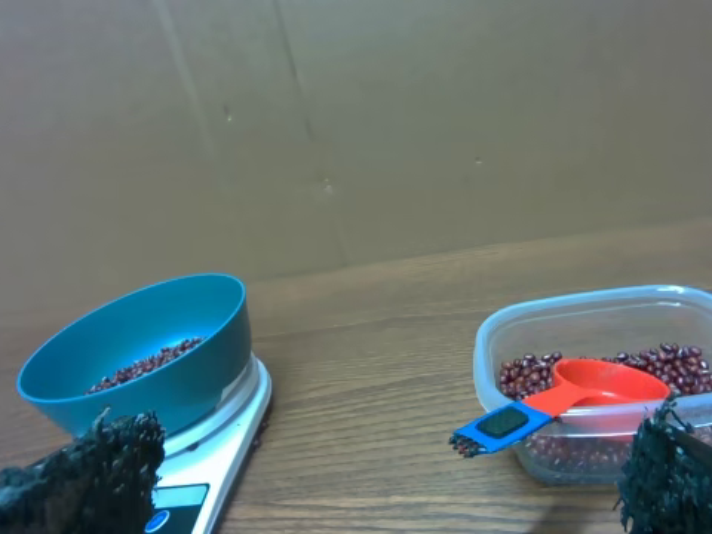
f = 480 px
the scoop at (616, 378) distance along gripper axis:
176 millimeters
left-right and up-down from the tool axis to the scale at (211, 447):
left: 139 millimeters / down: 196 millimeters
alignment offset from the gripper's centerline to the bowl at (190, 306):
left: 197 millimeters / down: 150 millimeters
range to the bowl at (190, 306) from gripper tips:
403 millimeters
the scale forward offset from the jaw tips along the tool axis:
191 millimeters
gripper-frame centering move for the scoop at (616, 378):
right: 136 millimeters / down: 121 millimeters
